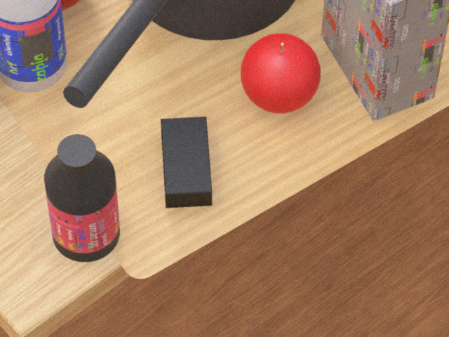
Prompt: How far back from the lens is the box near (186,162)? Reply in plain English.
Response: 145 cm from the camera.

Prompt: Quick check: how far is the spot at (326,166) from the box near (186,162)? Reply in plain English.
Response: Best guess: 12 cm.

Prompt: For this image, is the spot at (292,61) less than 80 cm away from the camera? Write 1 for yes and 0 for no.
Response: 0

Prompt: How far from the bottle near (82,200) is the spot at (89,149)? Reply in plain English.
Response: Roughly 4 cm in a straight line.

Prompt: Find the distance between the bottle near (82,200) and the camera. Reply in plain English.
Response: The bottle near (82,200) sits about 135 cm away.

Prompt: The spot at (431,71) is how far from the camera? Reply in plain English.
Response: Somewhere near 147 cm.

